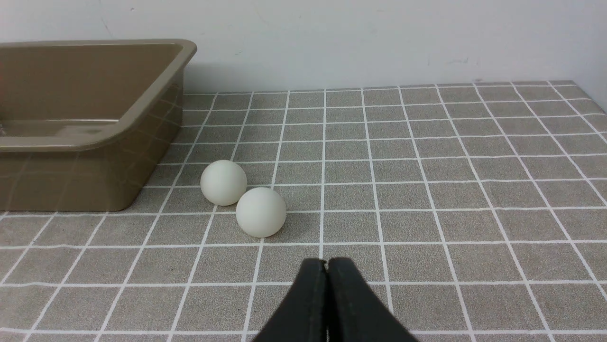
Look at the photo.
Camera distance of the surface at <433, 326>? Give it in centimetres. Just the number. 28.2
Need depth of the surface at <216, 69> from the camera. Give it in centimetres. Just the number. 57.1
how far the surface at <553, 245> from the surface at <11, 280>
Give it in centimetres. Just the number. 42.3
How far into the scene is the surface at <269, 246>, counting from the camera? Give it in centimetres. Just the number. 35.1
is the surface at <156, 20> nearer to camera compared to the surface at <553, 245> no
Estimate the distance from the camera to the surface at <107, 166>. Give it in centimetres. Just the number. 35.2
If I'm looking through this camera, how far away is the surface at <11, 280>? Give it in centimetres. Just the number. 33.8
